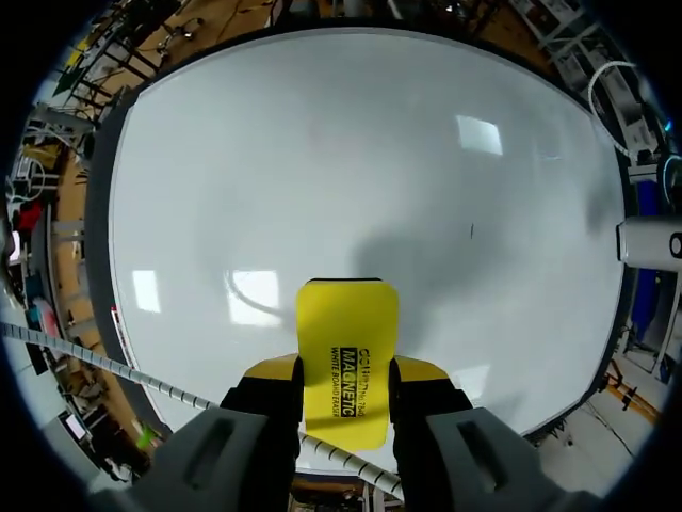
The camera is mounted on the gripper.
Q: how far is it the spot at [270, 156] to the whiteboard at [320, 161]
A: 4.5 centimetres
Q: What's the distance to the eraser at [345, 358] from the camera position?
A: 10.6 centimetres
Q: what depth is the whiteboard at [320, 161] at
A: 17.2 centimetres
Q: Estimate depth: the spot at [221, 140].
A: 17.0 centimetres
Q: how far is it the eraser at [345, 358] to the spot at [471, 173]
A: 18.1 centimetres
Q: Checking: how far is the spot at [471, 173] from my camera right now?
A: 16.8 centimetres
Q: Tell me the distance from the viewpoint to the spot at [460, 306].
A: 18.3 centimetres
